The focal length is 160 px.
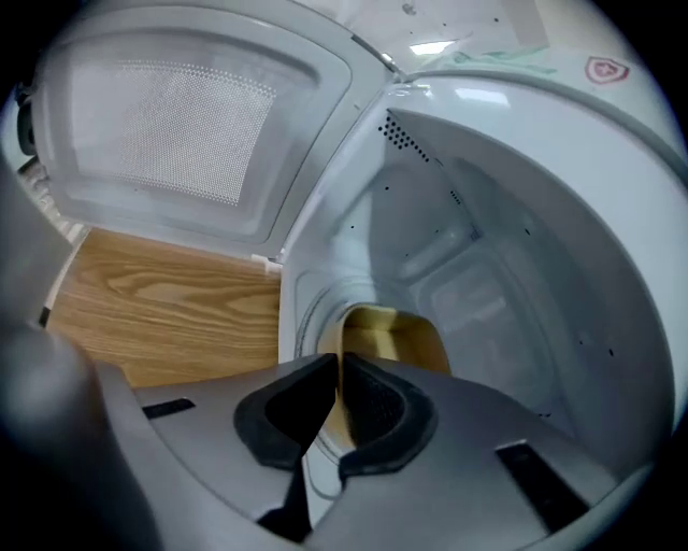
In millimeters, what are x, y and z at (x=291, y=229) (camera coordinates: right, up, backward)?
(-58, 51, -186)

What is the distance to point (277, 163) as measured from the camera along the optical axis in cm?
12.3

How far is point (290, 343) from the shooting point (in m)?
0.15

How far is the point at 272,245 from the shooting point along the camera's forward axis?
0.654ft

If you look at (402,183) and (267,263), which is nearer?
(402,183)

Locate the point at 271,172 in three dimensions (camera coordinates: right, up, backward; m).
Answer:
(-0.063, 0.091, -0.129)

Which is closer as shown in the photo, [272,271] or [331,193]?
[331,193]

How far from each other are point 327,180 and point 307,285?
12.0 centimetres

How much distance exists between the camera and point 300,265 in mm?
209

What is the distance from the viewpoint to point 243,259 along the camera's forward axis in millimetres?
202

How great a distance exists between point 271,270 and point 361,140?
18.8 cm

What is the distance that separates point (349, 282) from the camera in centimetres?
22.7

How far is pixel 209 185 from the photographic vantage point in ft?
0.40

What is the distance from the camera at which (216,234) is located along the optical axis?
164 mm

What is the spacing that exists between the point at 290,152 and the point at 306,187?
0.04 meters

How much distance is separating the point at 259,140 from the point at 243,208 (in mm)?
73
